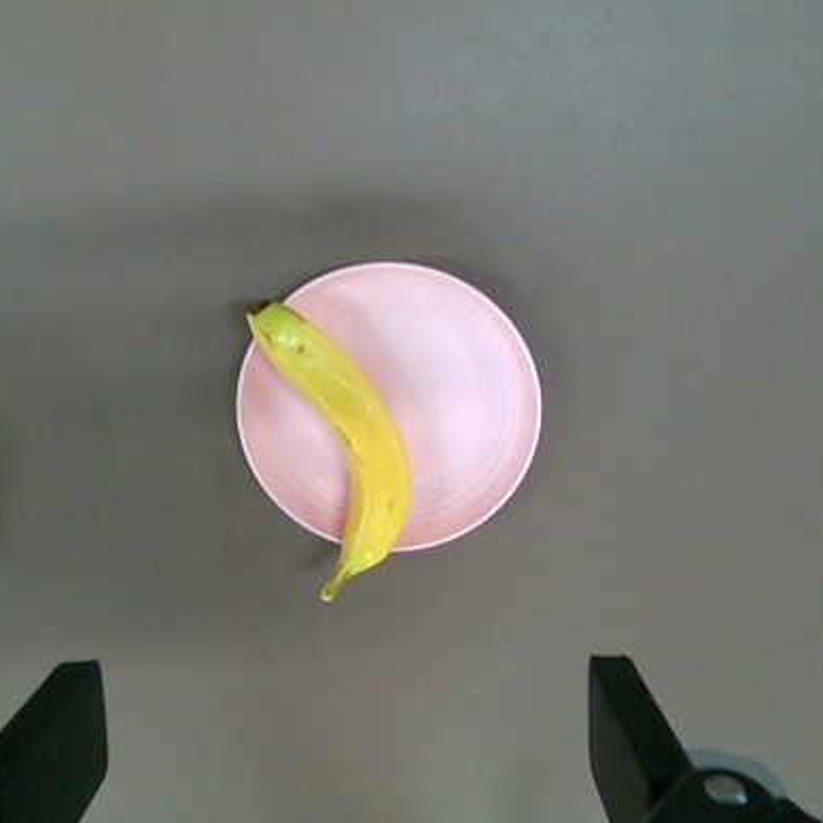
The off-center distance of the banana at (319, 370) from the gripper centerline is 3.6 cm left.
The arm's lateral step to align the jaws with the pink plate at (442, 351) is 4.1 cm right.
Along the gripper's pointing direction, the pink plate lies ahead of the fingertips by 38.0 cm.
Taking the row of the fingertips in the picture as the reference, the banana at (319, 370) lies above it.
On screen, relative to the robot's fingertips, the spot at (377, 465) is higher.
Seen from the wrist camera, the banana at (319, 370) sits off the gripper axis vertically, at 2.4 cm up.
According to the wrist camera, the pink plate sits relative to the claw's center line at 3.1 cm up.
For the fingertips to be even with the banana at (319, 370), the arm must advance 33.8 cm.
